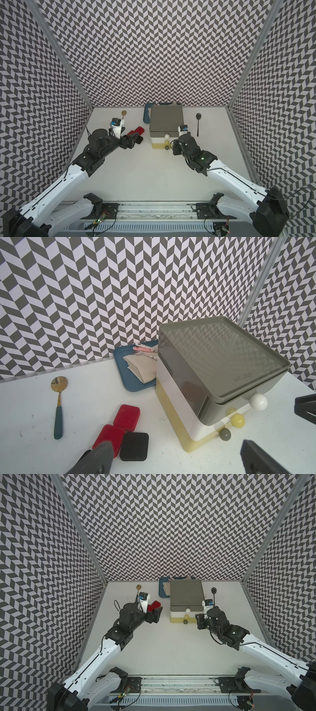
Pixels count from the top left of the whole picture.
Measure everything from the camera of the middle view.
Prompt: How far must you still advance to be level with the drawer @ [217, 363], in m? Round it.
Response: ~0.16 metres

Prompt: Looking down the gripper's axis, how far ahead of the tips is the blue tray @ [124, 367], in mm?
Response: ~371 millimetres

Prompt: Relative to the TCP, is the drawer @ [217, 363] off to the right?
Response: yes

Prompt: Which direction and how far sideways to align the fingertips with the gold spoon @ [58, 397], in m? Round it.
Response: 0.32 metres to the left

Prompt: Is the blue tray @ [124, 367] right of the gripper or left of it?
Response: left

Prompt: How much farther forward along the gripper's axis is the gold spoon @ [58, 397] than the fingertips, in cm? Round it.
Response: ~25 centimetres

